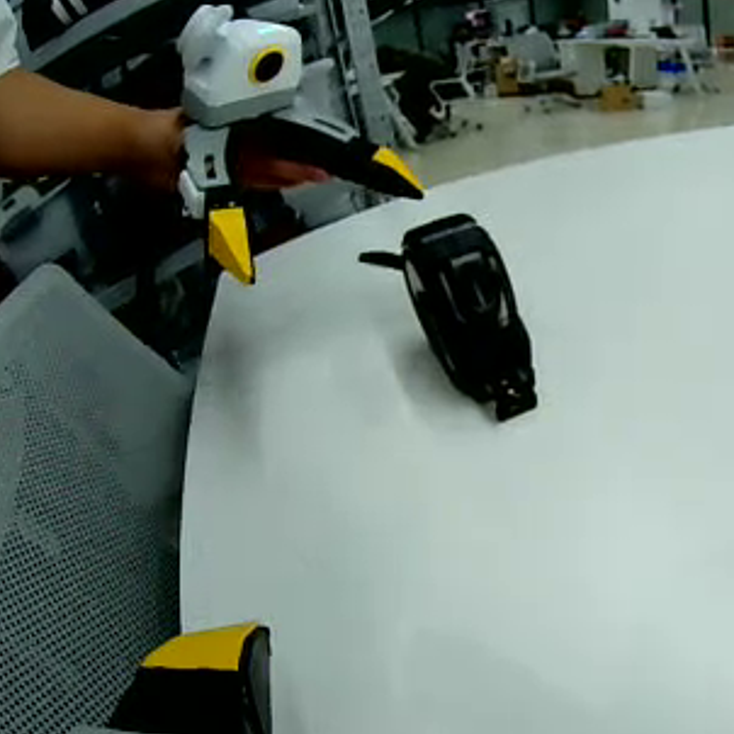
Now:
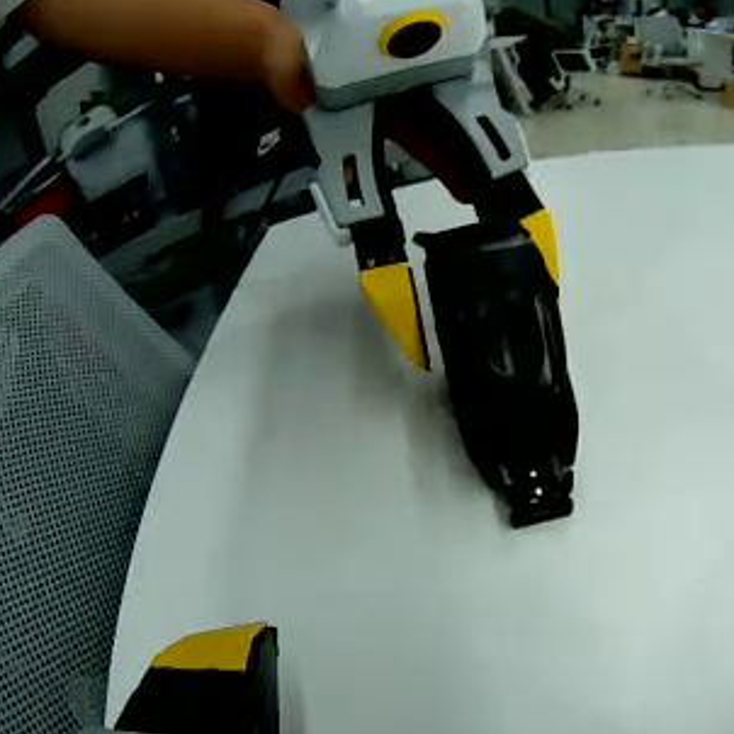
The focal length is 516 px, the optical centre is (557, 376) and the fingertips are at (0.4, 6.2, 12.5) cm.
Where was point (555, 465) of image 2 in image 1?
[520, 374]
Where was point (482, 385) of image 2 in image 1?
[456, 329]
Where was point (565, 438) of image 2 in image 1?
[524, 355]
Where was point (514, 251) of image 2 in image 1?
[465, 232]
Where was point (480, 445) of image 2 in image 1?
[464, 374]
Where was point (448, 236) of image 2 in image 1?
[419, 230]
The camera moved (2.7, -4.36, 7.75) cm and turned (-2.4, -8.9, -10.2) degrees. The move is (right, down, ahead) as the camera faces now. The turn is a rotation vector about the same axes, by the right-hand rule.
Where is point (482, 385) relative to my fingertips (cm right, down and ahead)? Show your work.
Match in image 1: (456, 329)
Lens distortion: small
Corrected for the turn = (456, 329) rotated by (2.4, 8.9, 10.2) degrees = (548, 298)
Disparity in y = 298 - 385 = -87 px
Pixels from centre = 298 - 376 = -78 px
Depth = (focal length * move down - pixels from centre * move ahead) / disparity = (516 * (-4.36) - (-78) * 7.75) / (-87) = (-2249.76 - (-604.5)) / (-87) = -1645.26 / (-87) = 18.9 cm
Right of the camera = (x - centre x) * depth / focal length = (482 - 557) * 18.9 / 516 = -2.7 cm
Down from the camera = (y - centre y) * depth / focal length = (385 - 376) * 18.9 / 516 = 0.3 cm
From the fingertips = (right, down, depth) - fingertips = (-2.7, 0.3, 18.9) - (0.4, 6.2, 12.5) = (-3.1, -5.9, 6.4) cm
Between the fingers? no
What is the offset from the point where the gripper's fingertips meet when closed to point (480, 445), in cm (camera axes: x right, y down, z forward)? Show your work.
Match in image 1: (464, 374)
Lens distortion: small
Corrected for the turn = (464, 374) rotated by (2.4, 8.9, 10.2) degrees = (548, 343)
Disparity in y = 343 - 445 = -102 px
Pixels from centre = 343 - 376 = -33 px
Depth = (focal length * move down - pixels from centre * move ahead) / disparity = (516 * (-4.36) - (-33) * 7.75) / (-102) = (-2249.76 - (-255.75)) / (-102) = -1994.01 / (-102) = 19.5 cm
Right of the camera = (x - centre x) * depth / focal length = (480 - 557) * 19.5 / 516 = -2.9 cm
Down from the camera = (y - centre y) * depth / focal length = (445 - 376) * 19.5 / 516 = 2.6 cm
From the fingertips = (right, down, depth) - fingertips = (-2.9, 2.6, 19.5) - (0.4, 6.2, 12.5) = (-3.3, -3.6, 7.0) cm
Between the fingers? no
